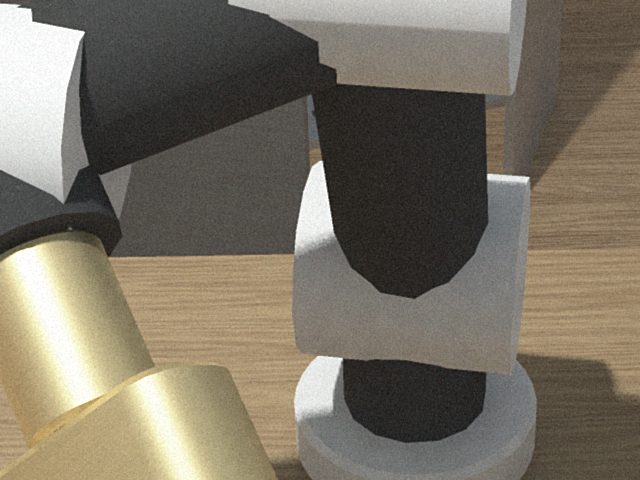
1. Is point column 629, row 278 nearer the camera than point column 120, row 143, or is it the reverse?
Point column 120, row 143
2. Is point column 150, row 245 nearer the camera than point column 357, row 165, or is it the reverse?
Point column 357, row 165
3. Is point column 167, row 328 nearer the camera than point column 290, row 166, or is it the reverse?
Point column 167, row 328
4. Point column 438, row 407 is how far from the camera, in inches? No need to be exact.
Approximately 37 inches
